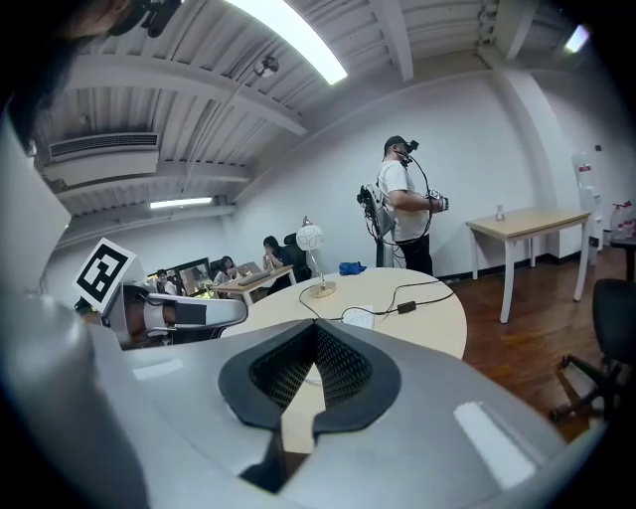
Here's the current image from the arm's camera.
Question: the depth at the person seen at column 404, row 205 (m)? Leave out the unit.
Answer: 0.817

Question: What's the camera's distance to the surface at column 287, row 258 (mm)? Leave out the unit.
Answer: 1921

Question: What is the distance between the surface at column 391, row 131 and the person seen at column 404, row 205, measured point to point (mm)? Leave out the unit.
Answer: 1272

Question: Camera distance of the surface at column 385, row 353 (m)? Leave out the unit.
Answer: 0.062

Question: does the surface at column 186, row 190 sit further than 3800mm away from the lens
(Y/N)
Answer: N

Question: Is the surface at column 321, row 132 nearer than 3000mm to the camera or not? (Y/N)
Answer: Y

